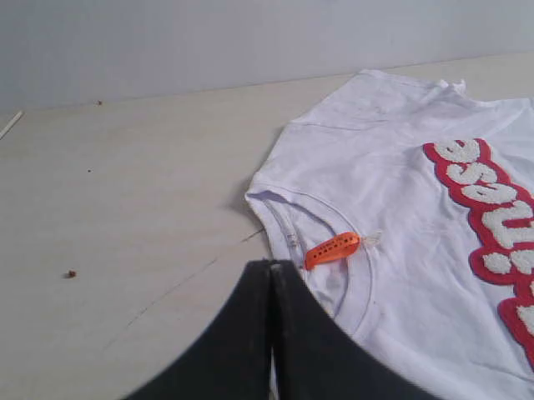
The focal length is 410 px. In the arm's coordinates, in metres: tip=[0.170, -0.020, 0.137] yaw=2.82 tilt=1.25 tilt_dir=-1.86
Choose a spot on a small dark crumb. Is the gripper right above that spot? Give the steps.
Small dark crumb: pixel (70, 272)
Going straight down, the gripper lands: below the image
Error right in the image ≈ -0.187 m
Error up in the image ≈ 0.159 m
Image right, in the arm's axes = (cos(yaw), sin(yaw)) = (cos(2.82), sin(2.82)) = (-0.949, 0.316)
Image up, in the arm's axes = (-sin(yaw), cos(yaw)) = (-0.316, -0.949)
Move = error right × image right + error up × image up = -0.187 × (-0.949, 0.316) + 0.159 × (-0.316, -0.949) = (0.127, -0.210) m
Goal = tip + move = (0.170, -0.020) + (0.127, -0.210) = (0.297, -0.230) m
Length of the move = √(0.127² + (-0.210)²) = 0.245 m
Lined up (within 0.02 m)? 0.245 ≥ 0.02, so no
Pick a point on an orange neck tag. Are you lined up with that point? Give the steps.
Orange neck tag: pixel (331, 249)
Going straight down, the gripper lands: below the image
Error right in the image ≈ 0.042 m
Error up in the image ≈ 0.156 m
Image right, in the arm's axes = (cos(yaw), sin(yaw)) = (cos(2.82), sin(2.82)) = (-0.949, 0.316)
Image up, in the arm's axes = (-sin(yaw), cos(yaw)) = (-0.316, -0.949)
Move = error right × image right + error up × image up = 0.042 × (-0.949, 0.316) + 0.156 × (-0.316, -0.949) = (-0.089, -0.135) m
Goal = tip + move = (0.170, -0.020) + (-0.089, -0.135) = (0.081, -0.155) m
Length of the move = √((-0.089)² + (-0.135)²) = 0.162 m
Lined up (within 0.02 m)? 0.162 ≥ 0.02, so no
